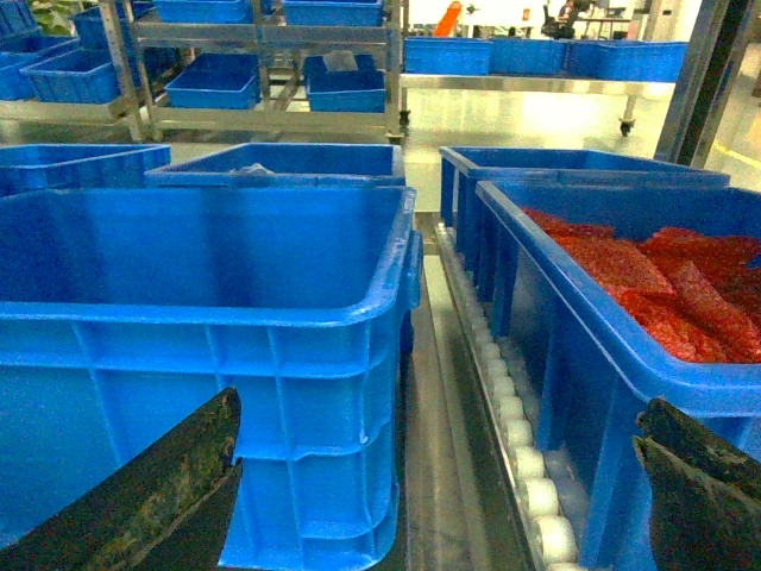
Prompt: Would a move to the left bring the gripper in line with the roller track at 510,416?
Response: no

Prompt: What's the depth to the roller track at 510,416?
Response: roughly 43.4 centimeters

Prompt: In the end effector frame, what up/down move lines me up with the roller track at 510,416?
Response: 24.2 centimeters down

